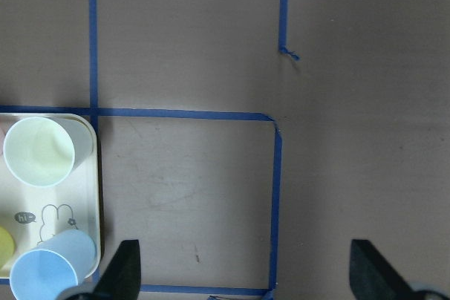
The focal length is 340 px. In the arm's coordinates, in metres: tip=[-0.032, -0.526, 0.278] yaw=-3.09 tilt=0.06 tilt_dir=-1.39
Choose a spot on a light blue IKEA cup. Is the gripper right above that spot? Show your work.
Light blue IKEA cup: pixel (59, 264)
Going straight down, the gripper lands at: (234, 154)
Offset right in the picture ≈ -0.233 m
Offset up in the picture ≈ -0.139 m
Picture right, in the arm's axes = (cos(yaw), sin(yaw)) = (cos(-3.09), sin(-3.09)) = (-0.999, -0.052)
Picture up, in the arm's axes = (-sin(yaw), cos(yaw)) = (0.052, -0.999)
Move = offset right * picture right + offset up * picture up = -0.233 * (-0.999, -0.052) + (-0.139) * (0.052, -0.999) = (0.226, 0.151) m
New position = tip + move = (-0.032, -0.526) + (0.226, 0.151) = (0.194, -0.375) m
Length of the move = sqrt(0.226^2 + 0.151^2) = 0.272 m
Lined up (within 0.02 m)? 0.272 >= 0.02, so no
